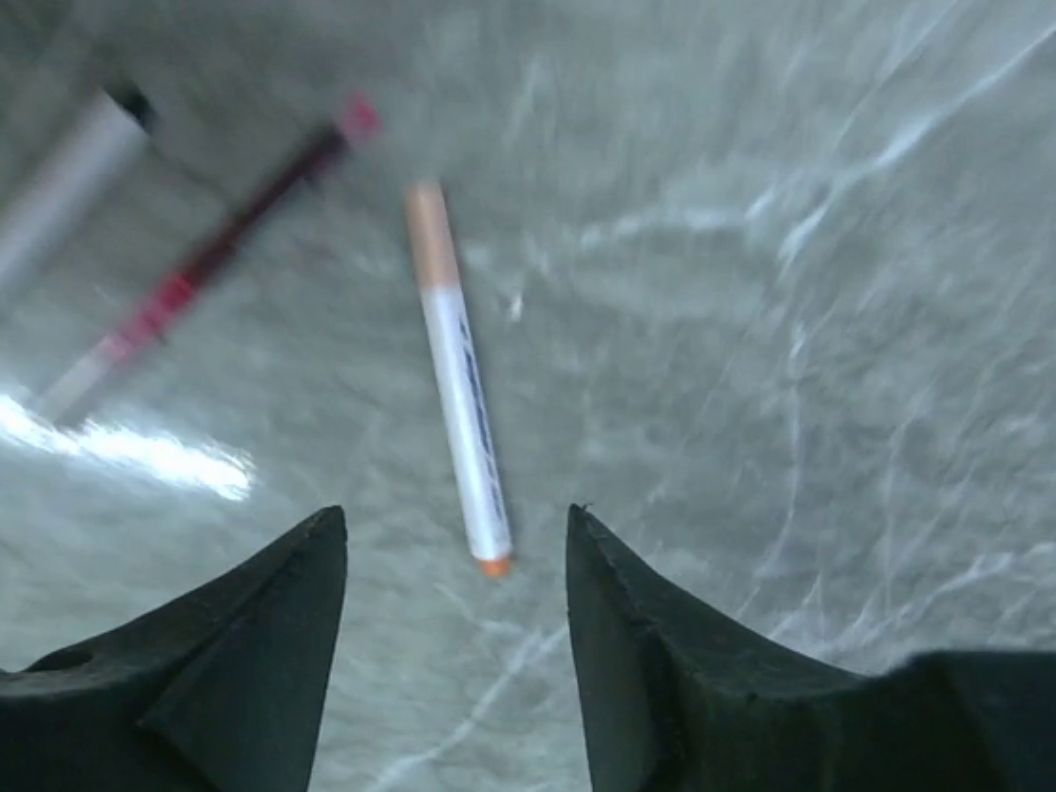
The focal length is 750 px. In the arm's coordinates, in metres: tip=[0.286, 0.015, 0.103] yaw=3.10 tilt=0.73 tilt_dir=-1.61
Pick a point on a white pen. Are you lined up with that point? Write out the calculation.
White pen: pixel (460, 373)
Going straight down, the gripper lands at: (465, 450)
Error right in the image: about -0.001 m
Error up in the image: about 0.025 m
Image right, in the arm's axes = (cos(yaw), sin(yaw)) = (cos(3.10), sin(3.10)) = (-0.999, 0.042)
Image up, in the arm's axes = (-sin(yaw), cos(yaw)) = (-0.042, -0.999)
Move = error right * image right + error up * image up = -0.001 * (-0.999, 0.042) + 0.025 * (-0.042, -0.999) = (0.000, -0.025) m
New position = tip + move = (0.286, 0.015) + (0.000, -0.025) = (0.286, -0.010) m
Distance to move = sqrt(0.000^2 + (-0.025)^2) = 0.025 m
Lined up (within 0.02 m)? 0.025 >= 0.02, so no
